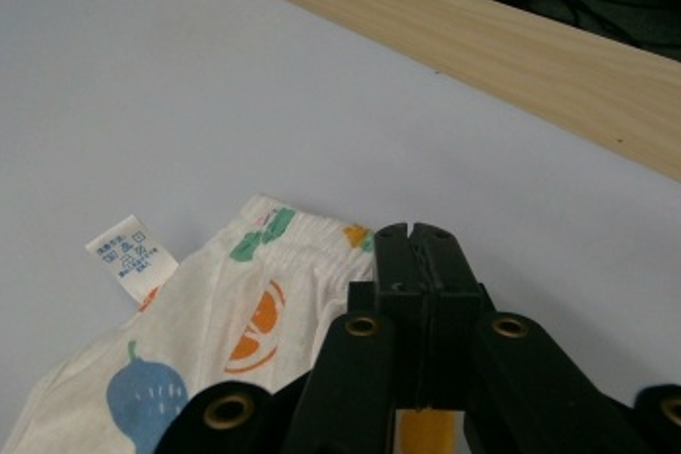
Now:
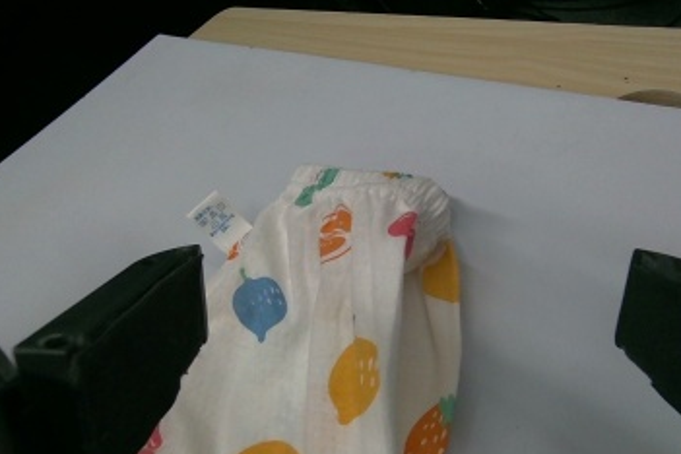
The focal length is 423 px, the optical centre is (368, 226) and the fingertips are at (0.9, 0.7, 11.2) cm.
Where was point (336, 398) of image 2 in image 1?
out of view
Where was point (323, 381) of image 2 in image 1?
out of view
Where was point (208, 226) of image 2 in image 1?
[117, 262]
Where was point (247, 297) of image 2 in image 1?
[131, 387]
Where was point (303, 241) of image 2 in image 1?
[230, 321]
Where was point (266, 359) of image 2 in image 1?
out of view
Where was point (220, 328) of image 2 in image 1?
[82, 426]
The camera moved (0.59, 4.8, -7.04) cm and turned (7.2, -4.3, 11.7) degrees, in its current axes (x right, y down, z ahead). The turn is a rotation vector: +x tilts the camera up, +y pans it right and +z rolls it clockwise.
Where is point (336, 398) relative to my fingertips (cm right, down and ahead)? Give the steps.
Match in image 1: out of view, so can't triangulate
Estimated depth ~ 15.9 cm
Right of the camera = (x - centre x) * depth / focal length = (336 - 368) * 15.9 / 423 = -1.2 cm
Down from the camera = (y - centre y) * depth / focal length = (398 - 226) * 15.9 / 423 = 6.5 cm
Offset = (right, down, depth) - fingertips = (-1.2, 6.5, 15.9) - (0.9, 0.7, 11.2) = (-2.1, 5.8, 4.7) cm
Between the fingers? no
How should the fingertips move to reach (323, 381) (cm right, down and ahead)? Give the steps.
Match in image 1: out of view, so can't triangulate
Estimated depth ~ 16.6 cm
Right of the camera = (x - centre x) * depth / focal length = (323 - 368) * 16.6 / 423 = -1.8 cm
Down from the camera = (y - centre y) * depth / focal length = (381 - 226) * 16.6 / 423 = 6.1 cm
Offset = (right, down, depth) - fingertips = (-1.8, 6.1, 16.6) - (0.9, 0.7, 11.2) = (-2.7, 5.4, 5.4) cm
Between the fingers? no
